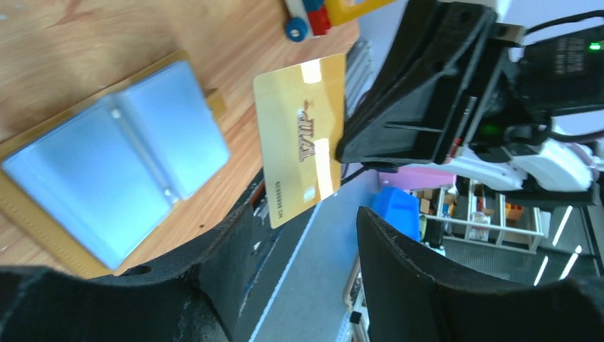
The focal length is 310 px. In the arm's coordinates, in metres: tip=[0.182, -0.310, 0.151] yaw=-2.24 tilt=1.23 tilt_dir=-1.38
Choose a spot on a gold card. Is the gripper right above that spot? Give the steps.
Gold card: at (298, 92)
Going straight down, the gripper lands at: (272, 205)
Error right in the image ≈ -0.004 m
Error up in the image ≈ 0.055 m
Image right, in the arm's axes = (cos(yaw), sin(yaw)) = (cos(-2.24), sin(-2.24)) = (-0.620, -0.784)
Image up, in the arm's axes = (-sin(yaw), cos(yaw)) = (0.784, -0.620)
Move = error right × image right + error up × image up = -0.004 × (-0.620, -0.784) + 0.055 × (0.784, -0.620) = (0.046, -0.031) m
Target = tip + move = (0.182, -0.310) + (0.046, -0.031) = (0.228, -0.341) m
Distance to move = √(0.046² + (-0.031)²) = 0.055 m
Lined up (within 0.02 m)? 0.055 ≥ 0.02, so no
